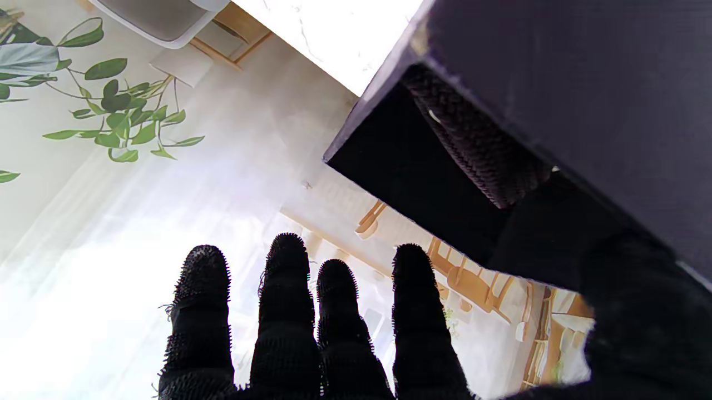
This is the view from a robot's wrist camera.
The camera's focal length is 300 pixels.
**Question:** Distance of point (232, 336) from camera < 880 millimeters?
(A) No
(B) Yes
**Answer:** (B) Yes

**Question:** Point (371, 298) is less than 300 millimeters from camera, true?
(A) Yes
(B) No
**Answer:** (B) No

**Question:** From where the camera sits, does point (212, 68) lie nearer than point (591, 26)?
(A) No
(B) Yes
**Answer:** (A) No

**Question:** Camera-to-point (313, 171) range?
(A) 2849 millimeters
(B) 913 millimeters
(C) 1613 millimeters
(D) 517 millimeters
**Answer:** (D) 517 millimeters

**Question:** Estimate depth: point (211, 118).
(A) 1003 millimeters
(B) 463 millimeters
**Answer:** (B) 463 millimeters

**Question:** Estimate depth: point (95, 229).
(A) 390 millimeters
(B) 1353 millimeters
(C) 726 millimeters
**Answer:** (A) 390 millimeters

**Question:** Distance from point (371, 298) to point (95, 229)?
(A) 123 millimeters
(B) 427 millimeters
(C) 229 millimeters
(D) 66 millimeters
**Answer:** (B) 427 millimeters

